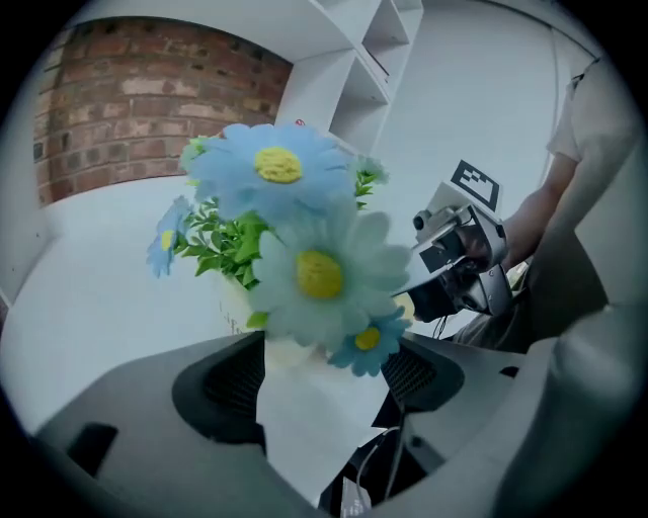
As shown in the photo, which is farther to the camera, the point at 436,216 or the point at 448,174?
the point at 448,174

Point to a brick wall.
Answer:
(143, 102)

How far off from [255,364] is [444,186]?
0.646ft

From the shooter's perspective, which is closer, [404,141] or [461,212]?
[461,212]

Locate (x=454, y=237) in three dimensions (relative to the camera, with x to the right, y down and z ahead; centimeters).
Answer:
(11.3, -1.8, 10.9)

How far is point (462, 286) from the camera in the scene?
127mm

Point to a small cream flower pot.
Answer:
[240,299]

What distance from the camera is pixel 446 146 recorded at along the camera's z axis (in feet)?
1.243

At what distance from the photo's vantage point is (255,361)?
0.217 ft

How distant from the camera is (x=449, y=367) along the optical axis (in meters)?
0.037

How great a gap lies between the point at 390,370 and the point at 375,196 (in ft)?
2.041

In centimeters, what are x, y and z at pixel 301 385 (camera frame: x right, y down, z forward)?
(-2.3, 12.7, 12.3)

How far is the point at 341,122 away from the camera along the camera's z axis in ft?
1.731

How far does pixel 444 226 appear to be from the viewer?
11.3cm

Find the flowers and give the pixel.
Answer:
(319, 272)

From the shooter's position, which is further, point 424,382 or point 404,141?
point 404,141

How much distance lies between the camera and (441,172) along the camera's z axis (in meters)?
0.417

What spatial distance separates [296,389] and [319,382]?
2.5 cm

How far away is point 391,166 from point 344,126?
10.53 inches

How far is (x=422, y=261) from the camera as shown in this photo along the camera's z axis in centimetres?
11.0
